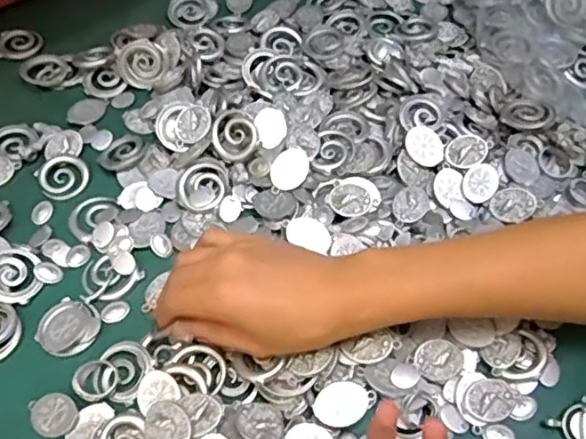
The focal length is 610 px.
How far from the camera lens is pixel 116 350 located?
39.8 cm

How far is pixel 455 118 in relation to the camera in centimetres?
48.0

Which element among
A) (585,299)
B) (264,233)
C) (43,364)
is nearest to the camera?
(585,299)

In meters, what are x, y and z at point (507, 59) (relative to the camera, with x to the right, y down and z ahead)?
(0.180, -0.135, 0.509)

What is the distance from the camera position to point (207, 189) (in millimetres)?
458

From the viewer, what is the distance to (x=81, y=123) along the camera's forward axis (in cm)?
51.4

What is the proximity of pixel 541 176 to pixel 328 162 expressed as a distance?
0.523 ft

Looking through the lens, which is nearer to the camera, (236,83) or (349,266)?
(349,266)

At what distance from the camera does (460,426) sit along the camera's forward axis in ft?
1.206

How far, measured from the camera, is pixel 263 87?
1.698ft

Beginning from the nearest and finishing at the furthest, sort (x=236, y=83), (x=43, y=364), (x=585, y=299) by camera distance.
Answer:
(x=585, y=299) < (x=43, y=364) < (x=236, y=83)

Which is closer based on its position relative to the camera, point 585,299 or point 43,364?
point 585,299

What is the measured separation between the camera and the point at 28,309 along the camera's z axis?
0.421 meters

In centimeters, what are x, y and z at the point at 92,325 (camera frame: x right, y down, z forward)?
(-13.3, 7.1, 41.1)

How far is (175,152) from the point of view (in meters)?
0.488

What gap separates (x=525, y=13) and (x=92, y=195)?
15.92 inches

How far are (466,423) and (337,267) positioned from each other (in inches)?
4.99

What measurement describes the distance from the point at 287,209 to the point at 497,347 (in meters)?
0.170

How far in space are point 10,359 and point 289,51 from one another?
0.328m

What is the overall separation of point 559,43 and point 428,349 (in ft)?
1.013

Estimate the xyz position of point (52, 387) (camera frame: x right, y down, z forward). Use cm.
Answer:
(-15.1, 10.6, 39.0)

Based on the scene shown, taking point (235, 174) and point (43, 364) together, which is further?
point (235, 174)

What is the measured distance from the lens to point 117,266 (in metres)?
0.435
